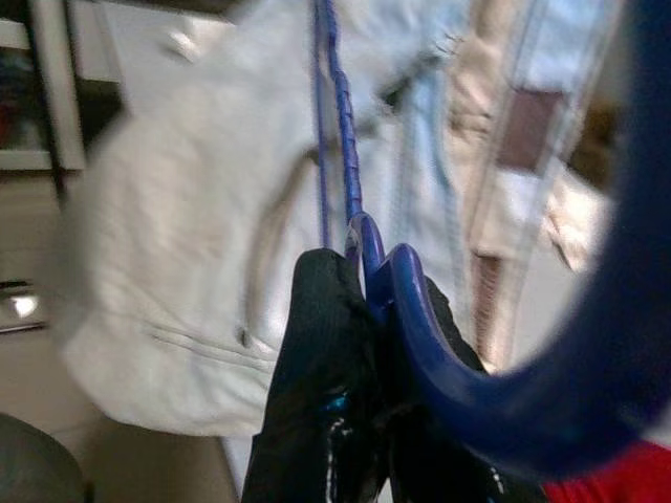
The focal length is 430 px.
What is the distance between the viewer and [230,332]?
27.4 centimetres

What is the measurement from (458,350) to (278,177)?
228 millimetres

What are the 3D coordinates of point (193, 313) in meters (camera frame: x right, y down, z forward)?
(-0.093, 0.044, 0.280)

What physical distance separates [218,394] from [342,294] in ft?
0.75

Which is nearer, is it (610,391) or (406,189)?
(610,391)

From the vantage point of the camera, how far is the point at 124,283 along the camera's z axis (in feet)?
0.96

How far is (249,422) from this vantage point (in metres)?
0.26

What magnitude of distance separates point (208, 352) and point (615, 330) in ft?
0.83

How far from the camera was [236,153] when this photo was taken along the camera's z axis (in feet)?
0.94

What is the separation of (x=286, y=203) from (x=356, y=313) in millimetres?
219

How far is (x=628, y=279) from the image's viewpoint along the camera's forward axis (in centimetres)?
6.0

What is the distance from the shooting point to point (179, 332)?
279mm

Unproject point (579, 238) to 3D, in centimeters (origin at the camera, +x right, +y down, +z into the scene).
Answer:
(30.9, -1.1, 53.5)

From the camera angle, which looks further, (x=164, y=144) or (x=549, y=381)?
(x=164, y=144)

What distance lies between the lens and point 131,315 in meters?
0.29

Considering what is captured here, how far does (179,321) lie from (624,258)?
0.27 meters

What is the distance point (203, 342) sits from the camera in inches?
10.91

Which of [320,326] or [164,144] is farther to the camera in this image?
[164,144]

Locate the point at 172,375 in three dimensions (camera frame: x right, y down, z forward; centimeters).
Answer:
(-10.7, 8.5, 27.9)

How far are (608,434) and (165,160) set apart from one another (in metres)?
0.29

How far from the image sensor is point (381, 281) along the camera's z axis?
85mm
